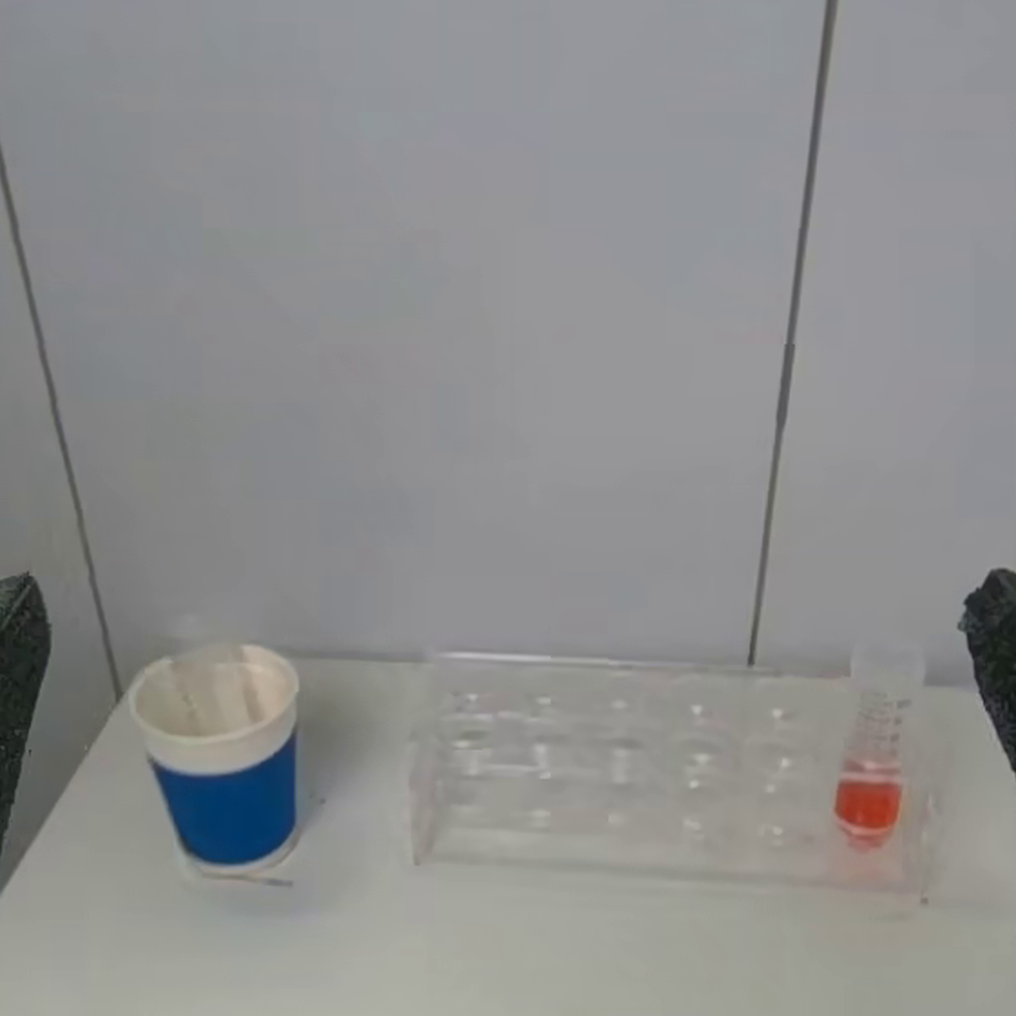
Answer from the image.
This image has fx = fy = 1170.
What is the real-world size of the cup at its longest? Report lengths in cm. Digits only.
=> 11
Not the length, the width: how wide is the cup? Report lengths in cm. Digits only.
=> 7
